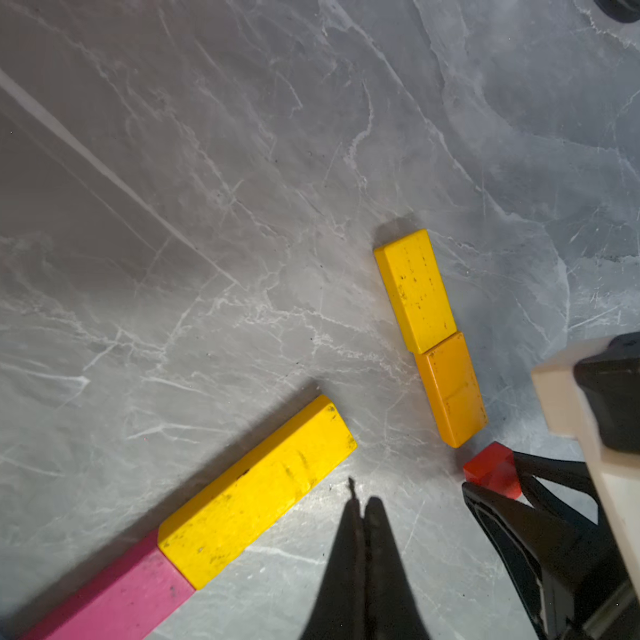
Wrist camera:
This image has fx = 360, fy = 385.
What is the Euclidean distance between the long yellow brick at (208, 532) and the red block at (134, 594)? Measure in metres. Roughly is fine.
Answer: Roughly 0.03 metres.
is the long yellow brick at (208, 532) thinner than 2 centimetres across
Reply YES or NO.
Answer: NO
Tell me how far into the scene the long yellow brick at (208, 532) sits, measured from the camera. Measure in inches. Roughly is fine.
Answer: The depth is 6 inches.
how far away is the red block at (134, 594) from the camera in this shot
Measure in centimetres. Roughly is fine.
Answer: 15 centimetres, roughly.
